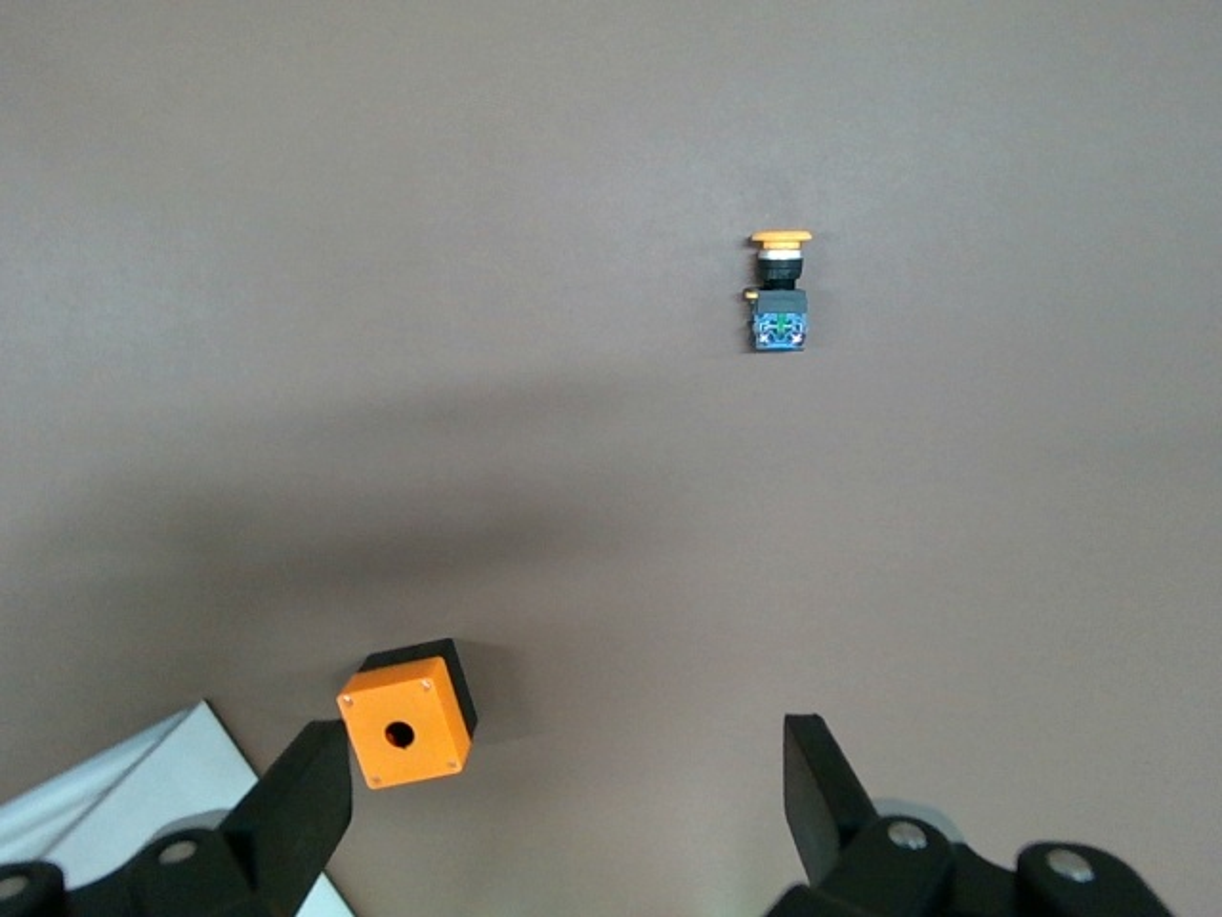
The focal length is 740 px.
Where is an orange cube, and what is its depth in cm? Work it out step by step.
Position in the image: (405, 719)
Edges: (389, 665), (422, 779)
Size in pixels = sqrt((422 - 389)^2 + (779 - 665)^2) = 119 px
Actual size ≈ 8.5 cm
Distance from the camera = focal length * actual size / size in pixels = 740 * 8.5 / 119 = 52.9 cm
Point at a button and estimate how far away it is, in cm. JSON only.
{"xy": [778, 295], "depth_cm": 48.8}
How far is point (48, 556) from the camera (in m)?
0.571
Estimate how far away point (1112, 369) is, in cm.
51.7
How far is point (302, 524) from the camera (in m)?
0.560
